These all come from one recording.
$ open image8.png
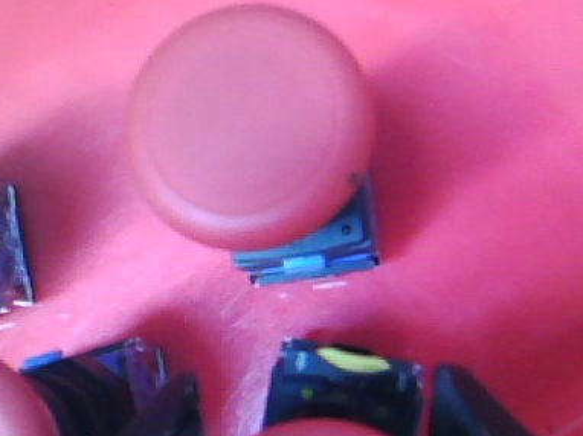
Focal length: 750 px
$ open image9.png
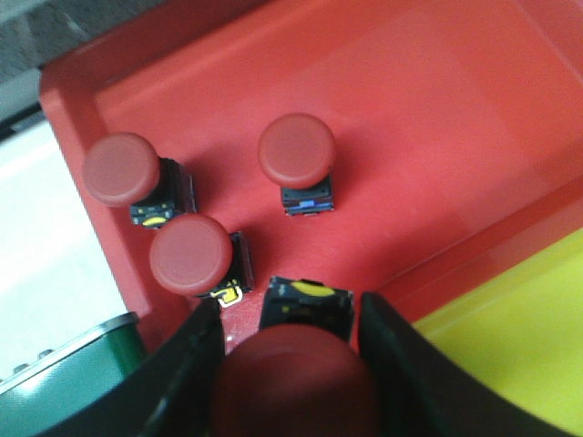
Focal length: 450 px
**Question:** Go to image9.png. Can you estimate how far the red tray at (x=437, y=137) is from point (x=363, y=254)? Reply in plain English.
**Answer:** The Euclidean distance from point (x=363, y=254) to the red tray at (x=437, y=137) measures 88 mm.

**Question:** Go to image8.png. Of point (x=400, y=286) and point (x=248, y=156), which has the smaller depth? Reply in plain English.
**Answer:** Looking at point (x=400, y=286) and point (x=248, y=156), what sits nearer the lens is point (x=248, y=156).

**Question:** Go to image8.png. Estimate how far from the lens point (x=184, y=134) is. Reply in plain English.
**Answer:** Point (x=184, y=134) has a depth from the camera of 114 mm.

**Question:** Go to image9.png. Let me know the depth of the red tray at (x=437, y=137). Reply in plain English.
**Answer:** The red tray at (x=437, y=137) lies at roughly 284 mm from the camera.

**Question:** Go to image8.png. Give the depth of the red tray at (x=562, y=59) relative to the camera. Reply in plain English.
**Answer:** Judging by eye, the red tray at (x=562, y=59) is 182 mm from the camera.

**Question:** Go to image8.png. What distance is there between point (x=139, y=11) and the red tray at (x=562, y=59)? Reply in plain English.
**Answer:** A string stretched from point (x=139, y=11) to the red tray at (x=562, y=59) would measure 110 mm.

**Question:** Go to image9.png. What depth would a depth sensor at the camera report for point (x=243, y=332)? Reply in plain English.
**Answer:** The depth of point (x=243, y=332) is 266 mm.

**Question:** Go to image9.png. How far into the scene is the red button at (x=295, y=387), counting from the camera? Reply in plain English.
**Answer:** The image puts the red button at (x=295, y=387) at a depth of 88 mm.

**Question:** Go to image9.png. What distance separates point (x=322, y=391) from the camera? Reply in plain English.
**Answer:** Seen from the camera, point (x=322, y=391) lies at a depth of 87 mm.

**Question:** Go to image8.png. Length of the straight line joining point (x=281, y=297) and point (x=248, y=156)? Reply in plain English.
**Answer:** A string stretched from point (x=281, y=297) to point (x=248, y=156) would measure 77 mm.

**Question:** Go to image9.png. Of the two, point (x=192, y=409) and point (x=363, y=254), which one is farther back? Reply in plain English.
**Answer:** Of point (x=192, y=409) and point (x=363, y=254), the one with the larger depth is point (x=363, y=254).

